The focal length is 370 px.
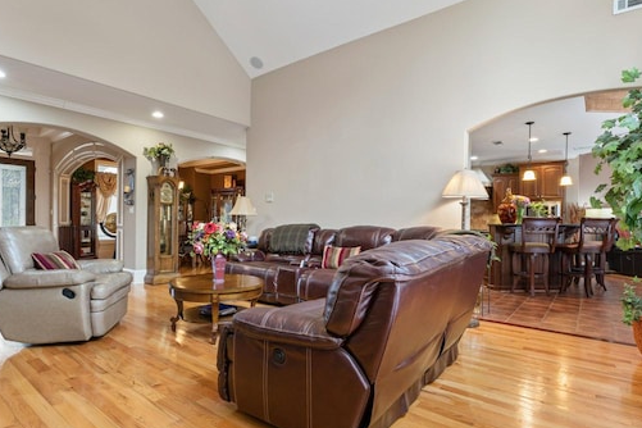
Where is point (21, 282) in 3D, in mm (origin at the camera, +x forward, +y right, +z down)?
(2673, -2323, 530)

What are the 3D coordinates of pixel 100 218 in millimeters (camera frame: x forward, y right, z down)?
(9355, -5827, 121)

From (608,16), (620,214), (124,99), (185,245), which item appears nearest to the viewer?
(620,214)

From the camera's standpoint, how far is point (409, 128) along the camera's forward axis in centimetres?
476

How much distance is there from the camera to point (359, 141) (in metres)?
5.14

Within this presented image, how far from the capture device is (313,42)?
5.41 m

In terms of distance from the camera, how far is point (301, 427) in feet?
5.40

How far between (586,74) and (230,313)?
4.00 metres

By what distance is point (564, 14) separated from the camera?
388 centimetres

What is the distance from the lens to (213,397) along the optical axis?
2.11 meters

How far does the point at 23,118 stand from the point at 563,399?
629 cm

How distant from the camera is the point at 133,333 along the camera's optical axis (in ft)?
10.6

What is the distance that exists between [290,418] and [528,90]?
3911 mm

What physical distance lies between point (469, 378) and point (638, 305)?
1.52 metres

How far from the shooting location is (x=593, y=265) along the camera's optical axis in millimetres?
6161

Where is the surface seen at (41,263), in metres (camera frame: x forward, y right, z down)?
(2.98, -2.40, 0.42)

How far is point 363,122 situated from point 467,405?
375 centimetres

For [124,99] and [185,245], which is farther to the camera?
[185,245]

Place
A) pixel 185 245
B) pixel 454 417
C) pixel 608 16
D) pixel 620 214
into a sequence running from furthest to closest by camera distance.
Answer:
pixel 185 245 → pixel 608 16 → pixel 620 214 → pixel 454 417

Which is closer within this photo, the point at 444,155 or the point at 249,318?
the point at 249,318

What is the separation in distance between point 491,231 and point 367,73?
2.98m

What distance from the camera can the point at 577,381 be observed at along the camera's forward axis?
261cm

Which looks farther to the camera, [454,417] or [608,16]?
[608,16]
